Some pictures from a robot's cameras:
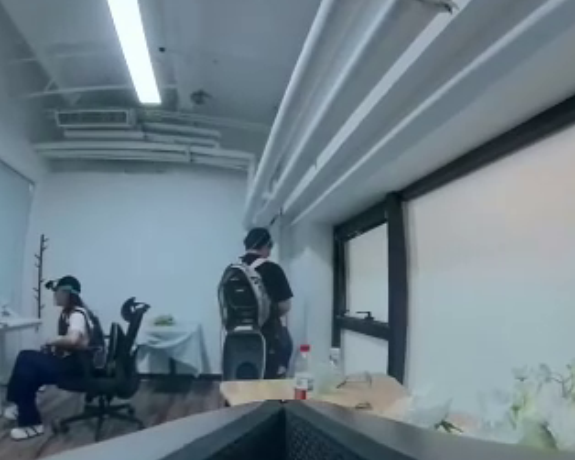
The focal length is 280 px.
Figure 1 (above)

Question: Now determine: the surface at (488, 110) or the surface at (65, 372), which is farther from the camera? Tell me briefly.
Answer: It would be the surface at (65, 372).

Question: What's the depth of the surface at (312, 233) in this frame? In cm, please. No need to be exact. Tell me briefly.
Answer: Around 258 cm.

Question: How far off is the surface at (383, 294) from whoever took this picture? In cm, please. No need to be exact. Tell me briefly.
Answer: The surface at (383, 294) sits about 188 cm away.

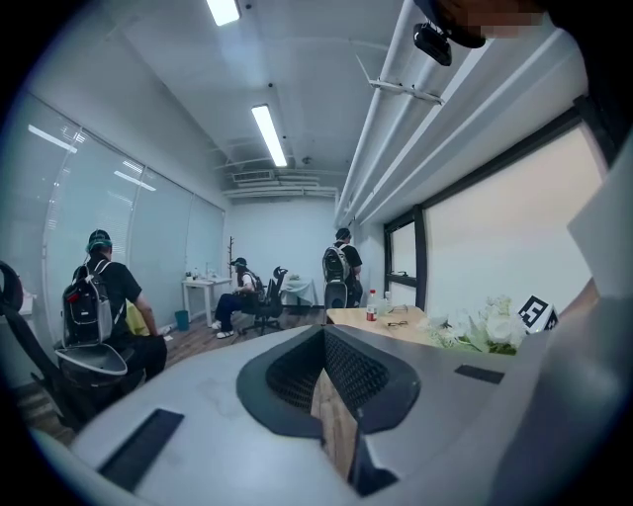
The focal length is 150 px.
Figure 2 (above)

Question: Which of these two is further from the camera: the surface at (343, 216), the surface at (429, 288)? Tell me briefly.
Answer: I think the surface at (343, 216).

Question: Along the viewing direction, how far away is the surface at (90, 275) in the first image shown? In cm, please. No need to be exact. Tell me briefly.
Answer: Roughly 277 cm from the viewpoint.

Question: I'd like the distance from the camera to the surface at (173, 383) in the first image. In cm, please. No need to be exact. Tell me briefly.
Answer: It's about 272 cm away.

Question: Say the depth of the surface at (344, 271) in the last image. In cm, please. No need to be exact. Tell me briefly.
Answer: Estimated at 185 cm.

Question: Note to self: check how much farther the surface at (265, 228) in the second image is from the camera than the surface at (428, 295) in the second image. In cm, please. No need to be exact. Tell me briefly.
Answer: The surface at (265, 228) in the second image is 202 cm farther back.

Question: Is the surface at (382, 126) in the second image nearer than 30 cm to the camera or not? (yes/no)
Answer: No

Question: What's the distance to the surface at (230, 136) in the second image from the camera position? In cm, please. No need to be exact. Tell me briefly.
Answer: About 203 cm from the camera.

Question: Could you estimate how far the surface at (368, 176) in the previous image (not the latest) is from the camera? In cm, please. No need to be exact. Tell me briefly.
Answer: It's roughly 155 cm from the lens.

